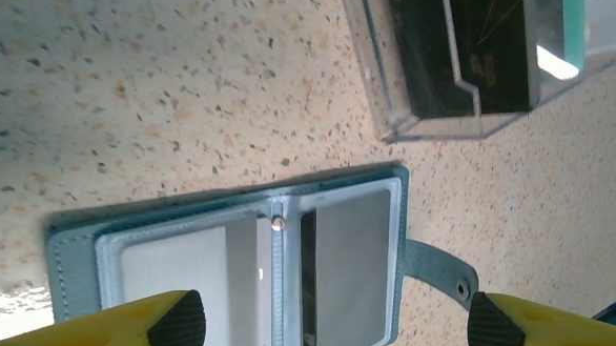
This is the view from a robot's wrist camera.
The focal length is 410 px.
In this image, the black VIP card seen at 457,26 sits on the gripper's right.
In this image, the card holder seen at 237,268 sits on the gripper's left.
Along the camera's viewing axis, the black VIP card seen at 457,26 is 16.7 cm out.
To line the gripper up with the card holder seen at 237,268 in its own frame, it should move 3.7 cm to the left and 3.3 cm down.
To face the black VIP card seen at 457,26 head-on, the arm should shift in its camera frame up.
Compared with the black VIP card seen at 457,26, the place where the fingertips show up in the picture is lower.
